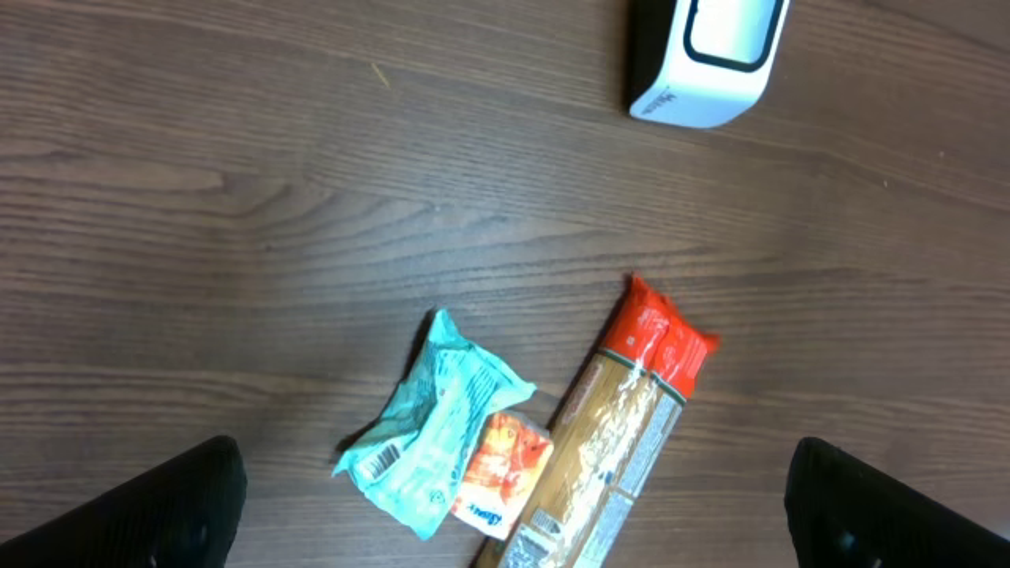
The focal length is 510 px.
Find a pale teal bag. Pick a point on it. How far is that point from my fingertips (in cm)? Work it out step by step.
Where the fingertips would meet: at (502, 467), depth: about 9.5 cm
Pale teal bag: at (404, 463), depth: about 32.5 cm
Ahead = object depth - fingertip depth = 32.5 - 9.5 = 23.0 cm
Right of the fingertips: about -6.4 cm
Down from the fingertips: about 7.9 cm
Straight-line distance = sqrt(ahead^2 + right^2 + down^2) = sqrt(23.0^2 + (-6.4)^2 + 7.9^2) = 25.1 cm
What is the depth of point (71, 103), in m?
0.292
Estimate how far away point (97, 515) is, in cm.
6.6
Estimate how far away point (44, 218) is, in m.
0.288
